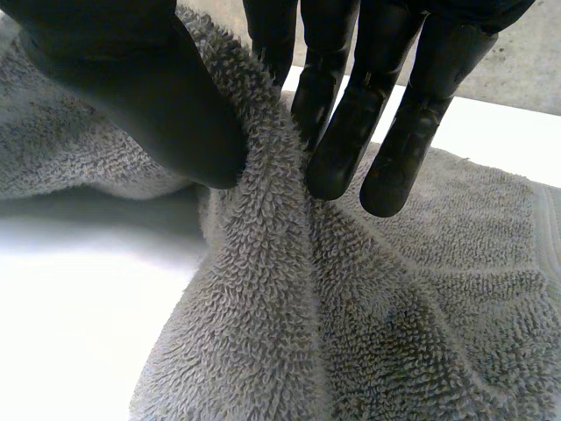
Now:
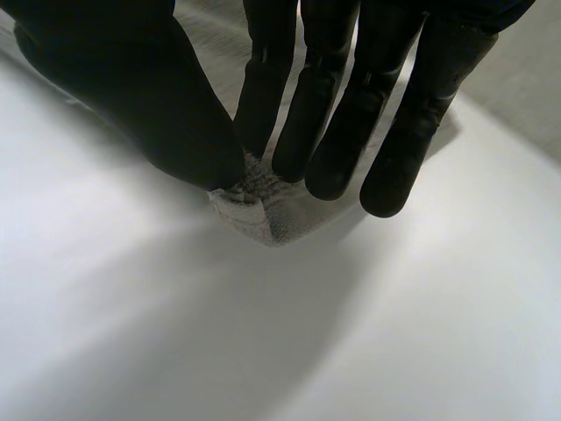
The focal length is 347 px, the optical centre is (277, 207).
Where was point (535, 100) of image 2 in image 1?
out of view
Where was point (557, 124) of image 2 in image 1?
out of view
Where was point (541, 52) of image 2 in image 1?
out of view
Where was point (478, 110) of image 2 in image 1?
[537, 112]
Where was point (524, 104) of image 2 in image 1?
out of view
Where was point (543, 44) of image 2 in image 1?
out of view
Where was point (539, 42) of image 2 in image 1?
out of view
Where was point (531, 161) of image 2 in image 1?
out of view
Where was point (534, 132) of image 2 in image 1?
out of view
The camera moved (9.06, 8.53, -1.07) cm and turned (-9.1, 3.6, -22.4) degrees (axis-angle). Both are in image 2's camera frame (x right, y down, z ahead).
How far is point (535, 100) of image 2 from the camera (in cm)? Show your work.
In image 1: out of view, so can't triangulate
Depth ≈ 49.9 cm
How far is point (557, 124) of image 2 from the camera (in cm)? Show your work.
In image 1: out of view, so can't triangulate
Depth ≈ 49.1 cm
